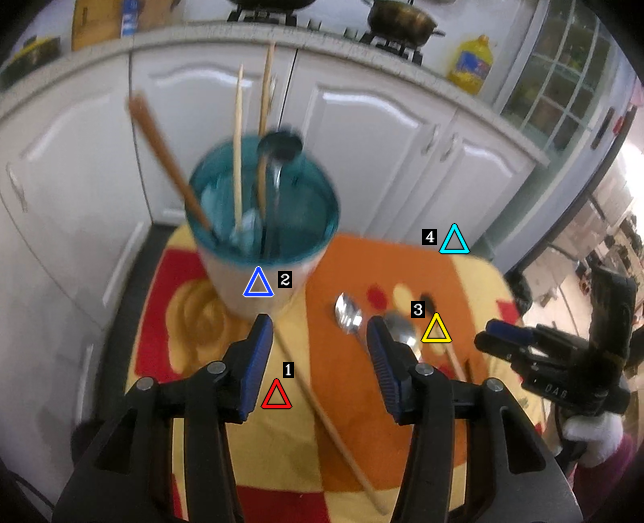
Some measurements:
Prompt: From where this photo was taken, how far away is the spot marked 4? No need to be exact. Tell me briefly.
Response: 0.93 meters, roughly.

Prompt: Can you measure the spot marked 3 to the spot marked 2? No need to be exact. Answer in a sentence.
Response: It comes to 0.25 meters.

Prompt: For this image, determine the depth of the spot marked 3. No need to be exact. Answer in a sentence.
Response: The depth is 0.30 meters.

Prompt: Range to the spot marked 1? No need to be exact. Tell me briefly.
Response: Roughly 0.21 meters from the viewpoint.

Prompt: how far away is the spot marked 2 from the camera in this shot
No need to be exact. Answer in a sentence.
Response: Its depth is about 0.17 meters.

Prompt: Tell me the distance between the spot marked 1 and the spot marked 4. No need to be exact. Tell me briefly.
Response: Best guess: 0.97 meters.

